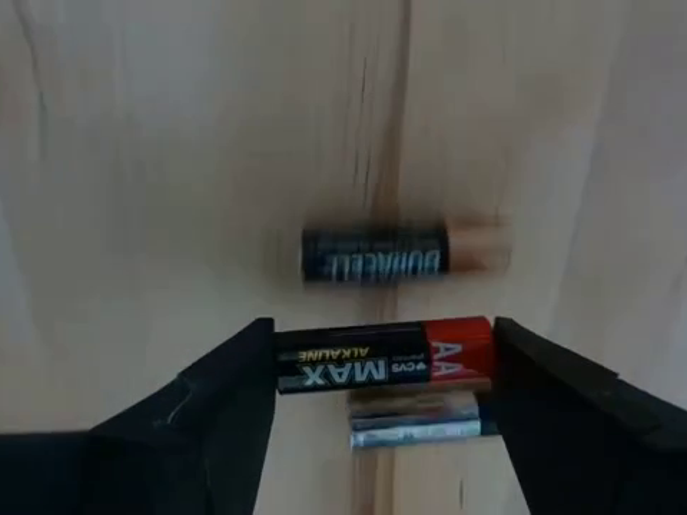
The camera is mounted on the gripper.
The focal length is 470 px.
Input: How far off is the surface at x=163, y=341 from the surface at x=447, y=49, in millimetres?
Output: 100
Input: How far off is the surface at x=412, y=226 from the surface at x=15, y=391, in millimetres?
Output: 117
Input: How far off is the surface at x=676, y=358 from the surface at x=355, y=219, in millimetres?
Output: 108
